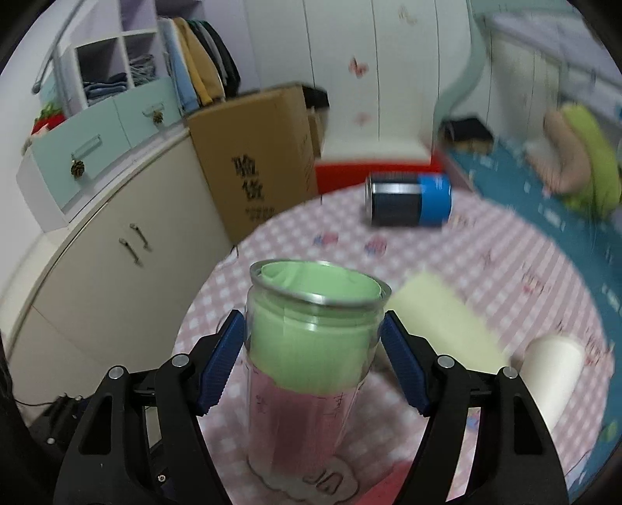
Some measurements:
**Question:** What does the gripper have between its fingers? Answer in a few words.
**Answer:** A clear cup-like container

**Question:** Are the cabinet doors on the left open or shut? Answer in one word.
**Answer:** Shut

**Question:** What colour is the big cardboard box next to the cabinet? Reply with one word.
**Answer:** Brown

**Question:** Looking at this photo, what's the depth of the spot at (x=369, y=137) in centimeters?
**Answer:** 143.9 cm.

**Question:** how about the cup seen at (x=307, y=349), is it farther than 20 cm from the camera
Answer yes or no.
**Answer:** No.

